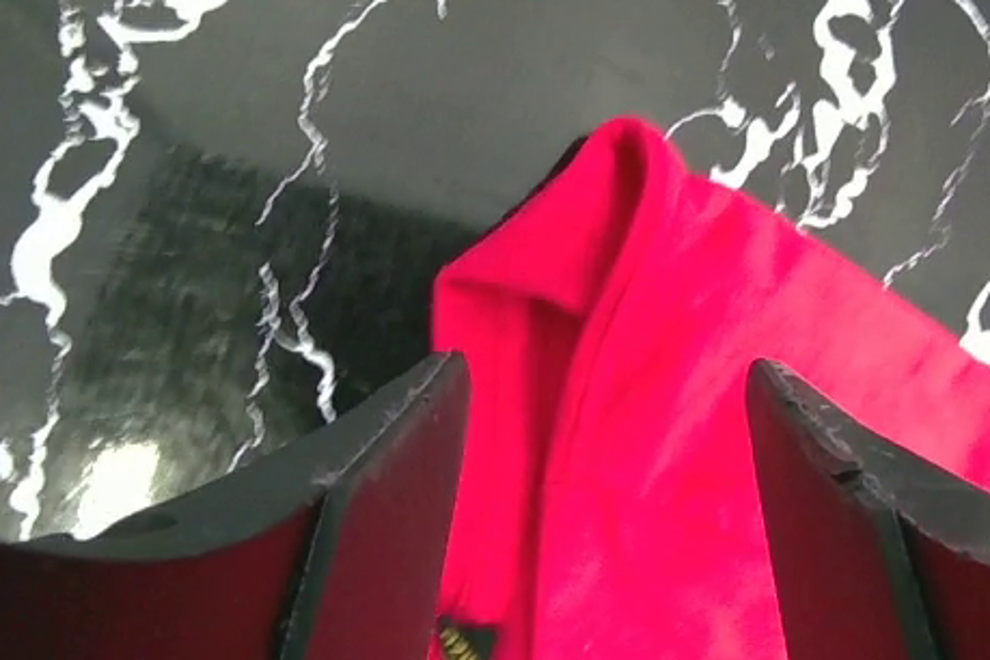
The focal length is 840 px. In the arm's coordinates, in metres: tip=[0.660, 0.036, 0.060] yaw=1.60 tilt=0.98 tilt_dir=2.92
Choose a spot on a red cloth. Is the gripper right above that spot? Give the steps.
Red cloth: at (611, 318)
Spot straight below the gripper: (551, 372)
Error right in the image ≈ 0.012 m
Error up in the image ≈ 0.012 m
Image right, in the arm's axes = (cos(yaw), sin(yaw)) = (cos(1.60), sin(1.60)) = (-0.029, 1.000)
Image up, in the arm's axes = (-sin(yaw), cos(yaw)) = (-1.000, -0.029)
Move = error right · image right + error up · image up = 0.012 · (-0.029, 1.000) + 0.012 · (-1.000, -0.029) = (-0.012, 0.012) m
Goal = tip + move = (0.660, 0.036) + (-0.012, 0.012) = (0.648, 0.048) m
Distance to move = √((-0.012)² + 0.012²) = 0.017 m
Lined up (within 0.02 m)? 0.017 < 0.02, so yes
